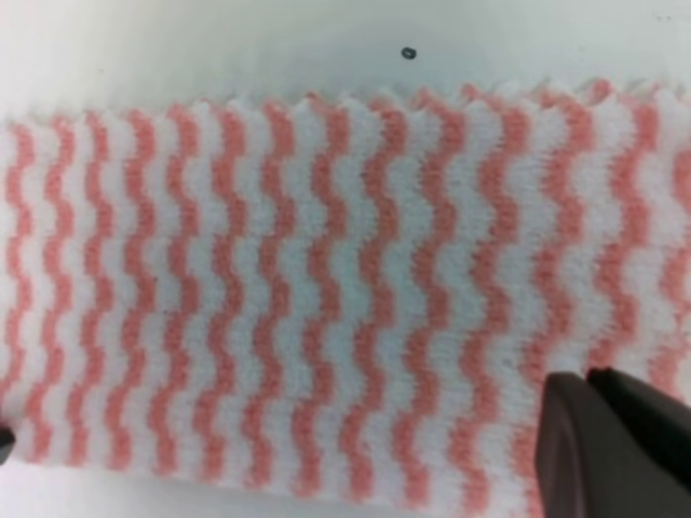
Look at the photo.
[request] what is distance of point (669,256) to the camera
A. 0.08m
B. 0.15m
[reply] B. 0.15m
[request] dist point (669,256) to point (37,253)?
A. 0.18m
B. 0.11m
[reply] A. 0.18m
[request] Which is the more faraway one, point (37,253) or point (555,114)?
A. point (555,114)
B. point (37,253)
[reply] B. point (37,253)
[request] please estimate depth for point (137,342)
A. 0.19m
B. 0.09m
C. 0.04m
D. 0.02m
[reply] A. 0.19m
[request] What distance is point (202,331) from the camera at?
A. 0.30m
B. 0.19m
[reply] B. 0.19m
